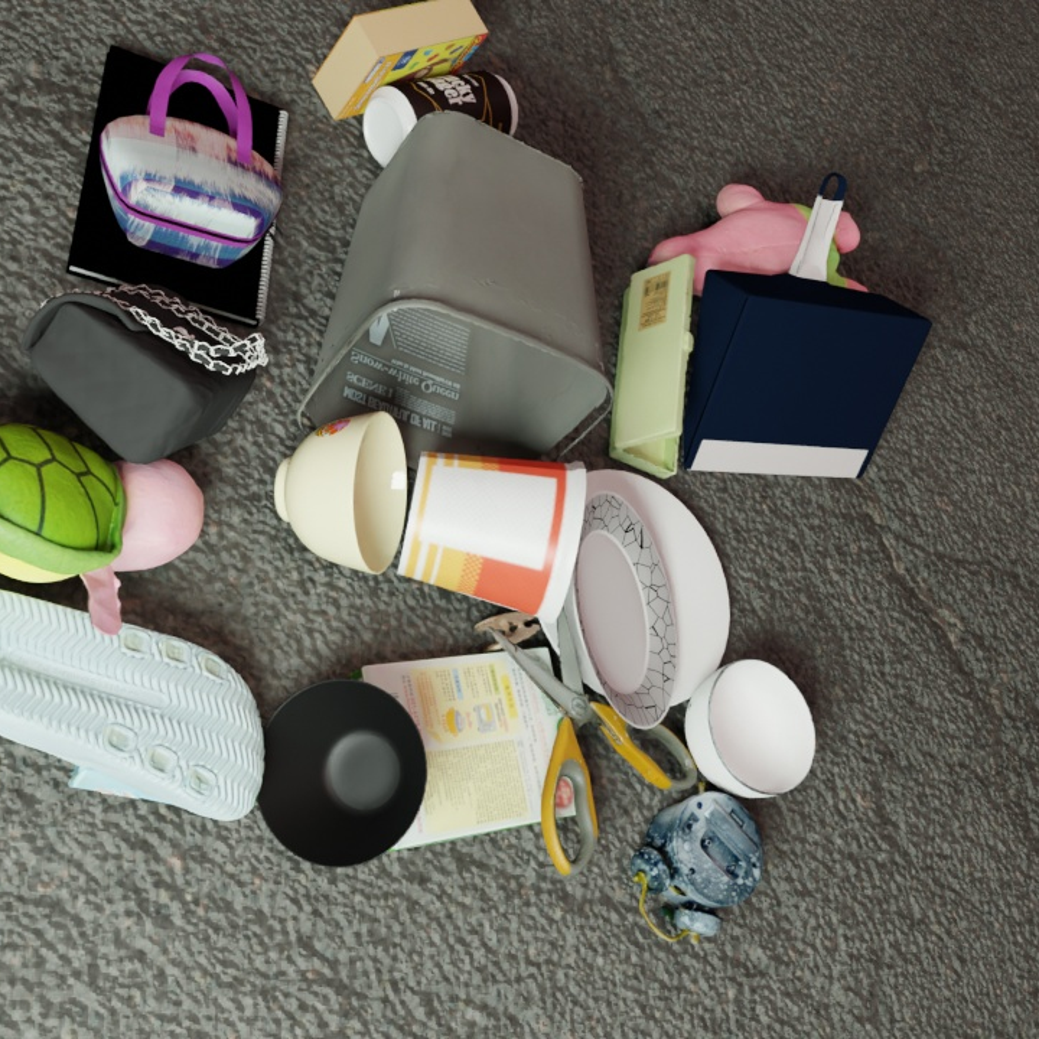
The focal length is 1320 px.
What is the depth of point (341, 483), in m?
0.931
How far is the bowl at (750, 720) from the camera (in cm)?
110.0
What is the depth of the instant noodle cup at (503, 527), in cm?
99.7
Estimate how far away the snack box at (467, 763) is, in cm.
98.7
